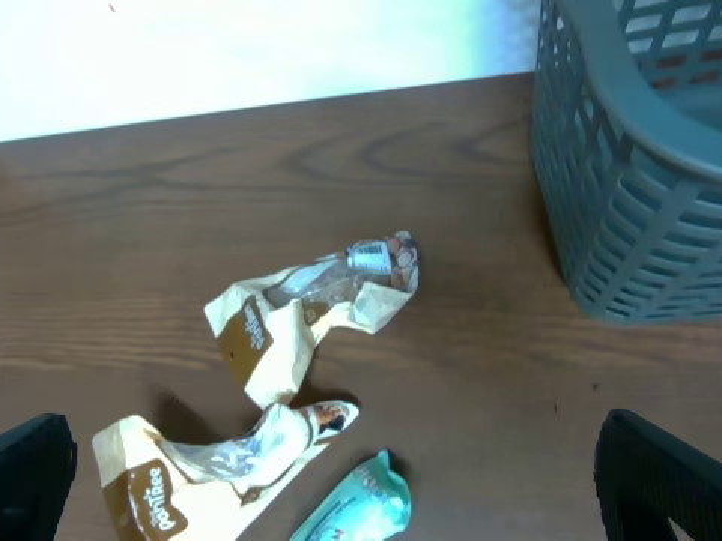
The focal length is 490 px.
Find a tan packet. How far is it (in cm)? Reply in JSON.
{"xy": [276, 313], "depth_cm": 43.7}
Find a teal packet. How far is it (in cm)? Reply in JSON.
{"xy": [363, 513], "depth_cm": 35.7}
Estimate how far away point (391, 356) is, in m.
0.45
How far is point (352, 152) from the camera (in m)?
0.57
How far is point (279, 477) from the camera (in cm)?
41.4
